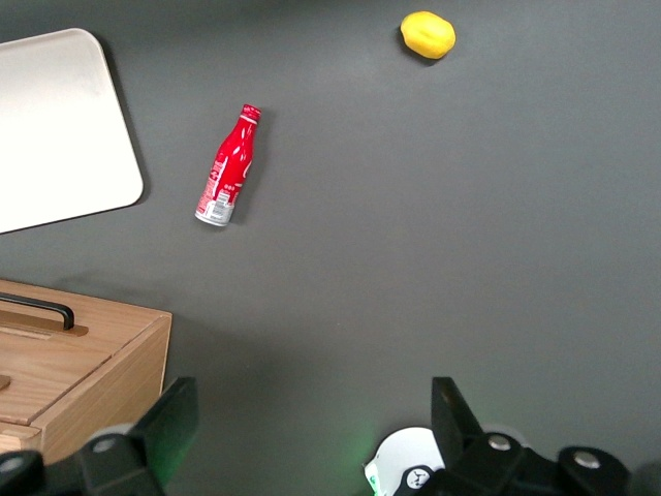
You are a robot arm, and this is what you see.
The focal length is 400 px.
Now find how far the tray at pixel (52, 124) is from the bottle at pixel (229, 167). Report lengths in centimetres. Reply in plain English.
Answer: Just about 29.1 cm.
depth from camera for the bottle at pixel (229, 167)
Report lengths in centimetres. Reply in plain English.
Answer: Roughly 59.9 cm from the viewpoint.
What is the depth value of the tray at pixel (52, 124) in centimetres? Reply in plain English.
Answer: About 61.3 cm from the camera.
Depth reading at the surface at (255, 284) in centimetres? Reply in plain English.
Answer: Looks like 67.2 cm.
